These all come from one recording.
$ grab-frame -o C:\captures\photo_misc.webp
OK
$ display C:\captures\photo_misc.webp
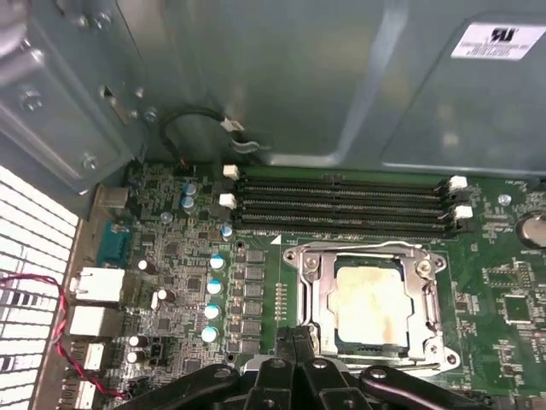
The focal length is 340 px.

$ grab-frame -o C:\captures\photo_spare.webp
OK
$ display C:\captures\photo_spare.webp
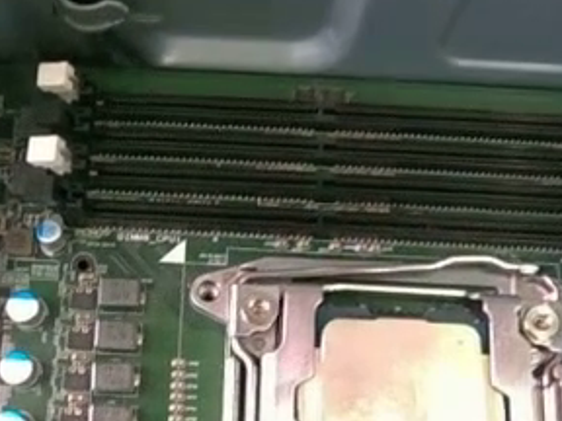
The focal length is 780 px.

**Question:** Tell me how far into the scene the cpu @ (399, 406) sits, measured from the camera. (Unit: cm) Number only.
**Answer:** 18.0

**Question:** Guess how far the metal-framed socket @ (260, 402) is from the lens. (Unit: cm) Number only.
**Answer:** 18.0

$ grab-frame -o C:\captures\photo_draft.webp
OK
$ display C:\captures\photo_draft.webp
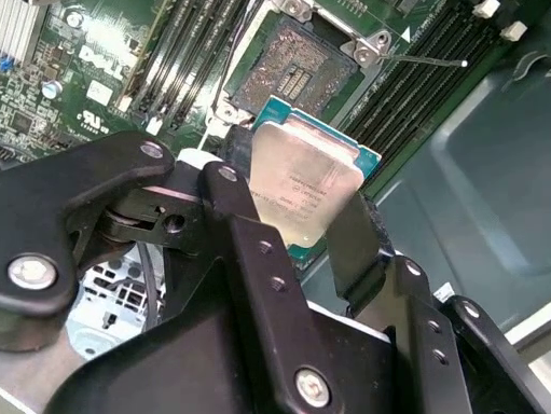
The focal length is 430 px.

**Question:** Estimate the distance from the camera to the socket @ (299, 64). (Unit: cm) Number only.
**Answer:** 24.3

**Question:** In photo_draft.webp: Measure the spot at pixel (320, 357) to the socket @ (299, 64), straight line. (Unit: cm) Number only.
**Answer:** 20.5

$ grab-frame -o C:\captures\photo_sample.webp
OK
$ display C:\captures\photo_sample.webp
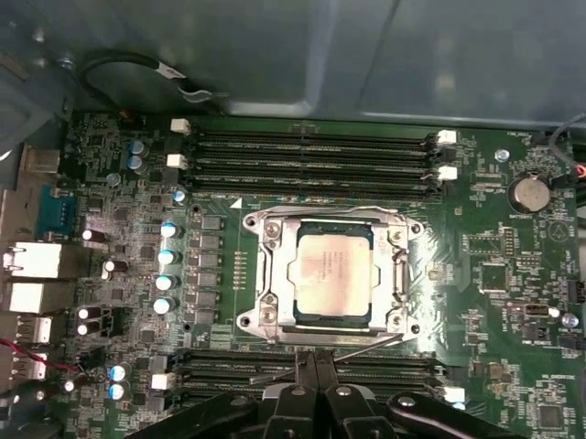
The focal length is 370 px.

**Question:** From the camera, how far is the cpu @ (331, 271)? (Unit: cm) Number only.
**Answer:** 19.6

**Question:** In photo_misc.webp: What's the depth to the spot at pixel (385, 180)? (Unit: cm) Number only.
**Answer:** 23.2

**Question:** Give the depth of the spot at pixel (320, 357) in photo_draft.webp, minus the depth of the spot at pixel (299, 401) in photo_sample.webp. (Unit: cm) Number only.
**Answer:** -3.5

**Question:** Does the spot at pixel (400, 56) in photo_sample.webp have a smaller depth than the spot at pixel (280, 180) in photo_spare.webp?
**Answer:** Yes.

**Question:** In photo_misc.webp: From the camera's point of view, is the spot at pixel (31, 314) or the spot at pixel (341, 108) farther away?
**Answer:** spot at pixel (341, 108)

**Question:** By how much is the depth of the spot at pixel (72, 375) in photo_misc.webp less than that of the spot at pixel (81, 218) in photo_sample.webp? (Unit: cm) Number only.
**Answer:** 3.4

